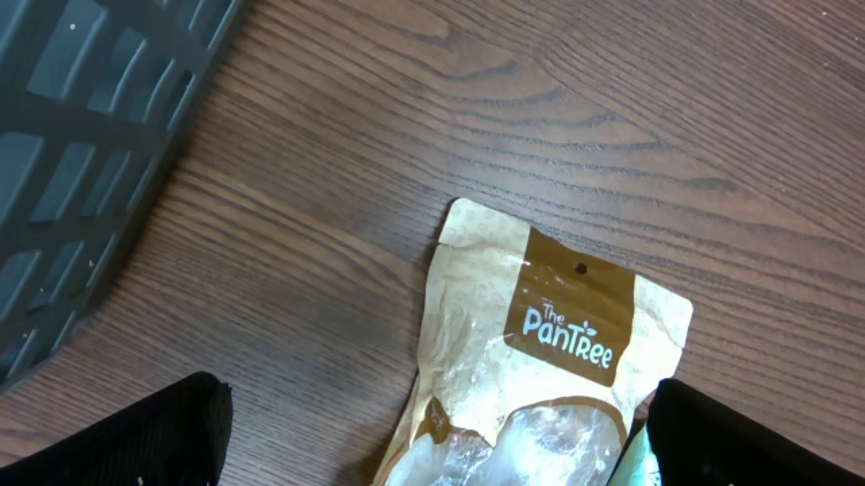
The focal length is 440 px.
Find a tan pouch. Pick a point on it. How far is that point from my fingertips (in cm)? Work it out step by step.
Where the fingertips would meet: pixel (429, 399), depth ≈ 9.5 cm
Tan pouch: pixel (554, 332), depth ≈ 21.6 cm
Ahead = object depth - fingertip depth = 21.6 - 9.5 = 12.1 cm
Right of the fingertips ≈ 6.1 cm
Down from the fingertips ≈ 1.0 cm
Total distance = sqrt(ahead^2 + right^2 + down^2) = sqrt(12.1^2 + 6.1^2 + 1.0^2) = 13.6 cm
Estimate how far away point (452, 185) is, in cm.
23.5
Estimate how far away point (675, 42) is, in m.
0.24
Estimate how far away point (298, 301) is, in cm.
23.3
